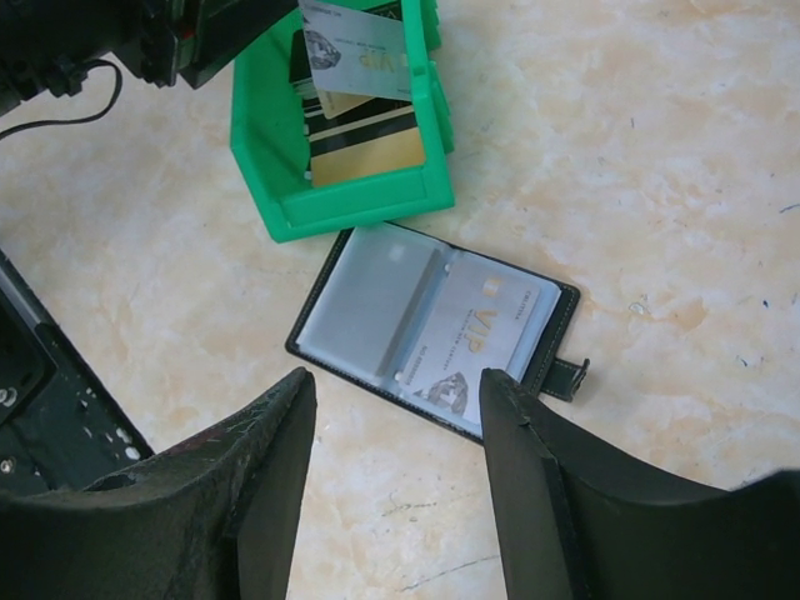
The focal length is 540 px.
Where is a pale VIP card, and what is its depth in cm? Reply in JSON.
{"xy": [485, 300], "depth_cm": 31.5}
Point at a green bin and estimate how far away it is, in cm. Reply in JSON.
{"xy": [305, 211], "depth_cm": 33.4}
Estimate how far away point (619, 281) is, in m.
0.308
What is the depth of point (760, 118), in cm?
31.2
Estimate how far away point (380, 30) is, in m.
0.336
